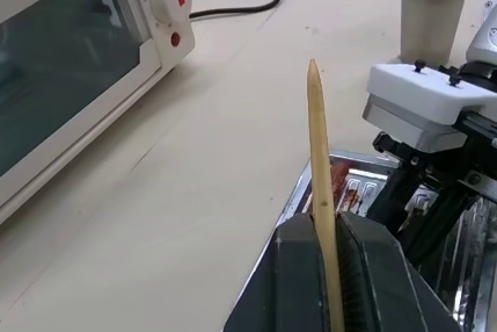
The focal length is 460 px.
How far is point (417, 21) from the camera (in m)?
0.413
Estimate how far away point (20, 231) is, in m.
0.341
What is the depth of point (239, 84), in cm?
44.1
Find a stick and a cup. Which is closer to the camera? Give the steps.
Stick: pixel (322, 201), depth ≈ 9.8 cm
Cup: pixel (430, 7), depth ≈ 40.1 cm
Depths: 9.8 < 40.1
Closer to the camera: stick
